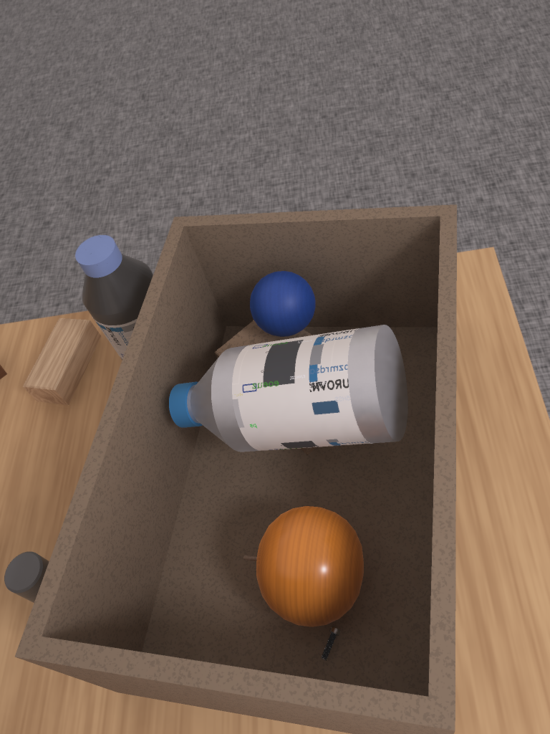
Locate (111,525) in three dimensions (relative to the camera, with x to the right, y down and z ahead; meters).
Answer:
(-0.094, 0.091, 0.354)

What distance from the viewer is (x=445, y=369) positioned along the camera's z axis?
33.2 centimetres

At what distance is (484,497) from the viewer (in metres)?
0.409

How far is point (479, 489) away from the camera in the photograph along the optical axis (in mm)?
413

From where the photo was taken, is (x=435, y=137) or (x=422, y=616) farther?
(x=435, y=137)

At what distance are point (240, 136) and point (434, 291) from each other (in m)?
1.655

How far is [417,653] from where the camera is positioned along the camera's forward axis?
36.2cm

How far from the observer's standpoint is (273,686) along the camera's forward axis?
0.260 meters

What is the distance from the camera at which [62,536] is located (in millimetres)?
321

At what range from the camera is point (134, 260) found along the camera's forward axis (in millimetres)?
465

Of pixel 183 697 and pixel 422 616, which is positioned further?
pixel 422 616

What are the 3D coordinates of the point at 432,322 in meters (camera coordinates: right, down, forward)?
(0.126, -0.035, 0.488)

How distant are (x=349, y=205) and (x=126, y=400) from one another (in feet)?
4.617

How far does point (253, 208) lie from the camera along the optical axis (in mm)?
1738

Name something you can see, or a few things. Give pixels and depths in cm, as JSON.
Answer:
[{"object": "bolt", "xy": [330, 641], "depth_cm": 37.1}, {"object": "block", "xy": [62, 361], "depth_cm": 52.1}]

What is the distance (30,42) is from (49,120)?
69.0 centimetres

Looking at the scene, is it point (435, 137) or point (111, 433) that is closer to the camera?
point (111, 433)

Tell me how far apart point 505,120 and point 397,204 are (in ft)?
1.428
